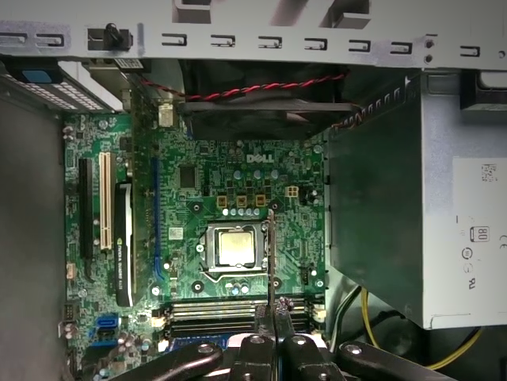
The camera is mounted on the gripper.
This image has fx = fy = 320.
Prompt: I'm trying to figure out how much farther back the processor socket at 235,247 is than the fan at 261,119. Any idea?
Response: around 4 inches

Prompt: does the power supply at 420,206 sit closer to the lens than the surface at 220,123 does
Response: yes

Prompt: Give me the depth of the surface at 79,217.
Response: around 11 inches

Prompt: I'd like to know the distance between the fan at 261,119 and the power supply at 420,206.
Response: around 4 inches

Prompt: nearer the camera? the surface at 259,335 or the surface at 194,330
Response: the surface at 259,335

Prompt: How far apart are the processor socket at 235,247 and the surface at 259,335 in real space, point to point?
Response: around 7 inches

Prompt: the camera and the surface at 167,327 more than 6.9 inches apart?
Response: yes

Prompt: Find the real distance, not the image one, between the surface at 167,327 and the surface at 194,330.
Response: around 1 inch

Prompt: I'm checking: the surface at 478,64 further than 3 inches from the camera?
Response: yes

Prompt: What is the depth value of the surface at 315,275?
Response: around 12 inches

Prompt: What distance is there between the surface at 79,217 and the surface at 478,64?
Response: around 12 inches

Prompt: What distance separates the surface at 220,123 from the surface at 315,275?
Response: around 7 inches

